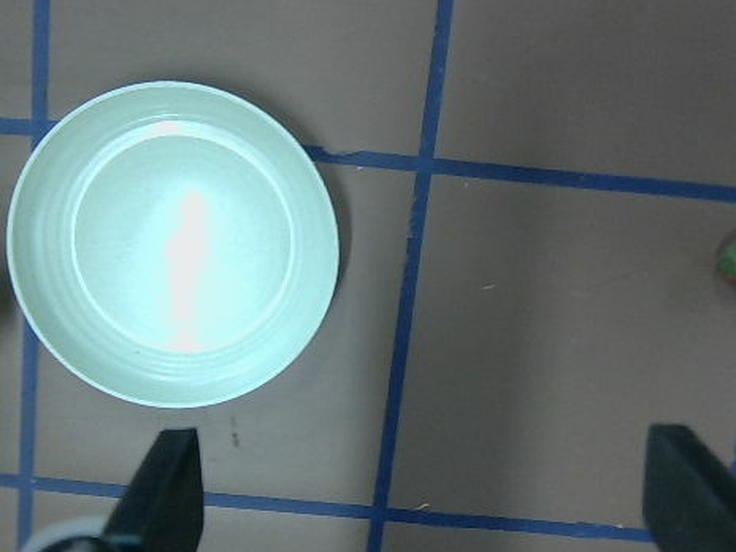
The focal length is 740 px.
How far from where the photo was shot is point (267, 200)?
1.498ft

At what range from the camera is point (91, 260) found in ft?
1.516

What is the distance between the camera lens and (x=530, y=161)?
0.462 m

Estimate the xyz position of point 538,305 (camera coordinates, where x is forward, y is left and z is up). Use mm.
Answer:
(482, -111, -19)

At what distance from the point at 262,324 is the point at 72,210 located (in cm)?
13.6

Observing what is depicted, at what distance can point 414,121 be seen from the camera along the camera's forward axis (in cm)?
45.6

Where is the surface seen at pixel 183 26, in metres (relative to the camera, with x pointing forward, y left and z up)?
(0.442, 0.111, 0.150)

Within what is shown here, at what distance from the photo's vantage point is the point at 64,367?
1.589 ft

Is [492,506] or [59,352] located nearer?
[59,352]

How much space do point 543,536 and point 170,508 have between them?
0.445 m

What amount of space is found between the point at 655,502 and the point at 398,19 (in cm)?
36.3

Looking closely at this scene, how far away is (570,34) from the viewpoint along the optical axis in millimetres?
447

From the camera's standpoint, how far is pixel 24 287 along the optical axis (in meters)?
0.447

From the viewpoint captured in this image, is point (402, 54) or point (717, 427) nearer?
point (402, 54)

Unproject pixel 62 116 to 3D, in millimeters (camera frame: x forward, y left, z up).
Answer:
(451, 187, 97)

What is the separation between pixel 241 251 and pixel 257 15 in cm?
14.3

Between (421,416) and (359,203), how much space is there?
14.8cm

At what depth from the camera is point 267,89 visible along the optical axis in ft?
1.477

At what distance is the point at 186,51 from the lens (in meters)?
0.445

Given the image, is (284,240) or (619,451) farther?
(619,451)

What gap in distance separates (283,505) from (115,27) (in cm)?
32.5
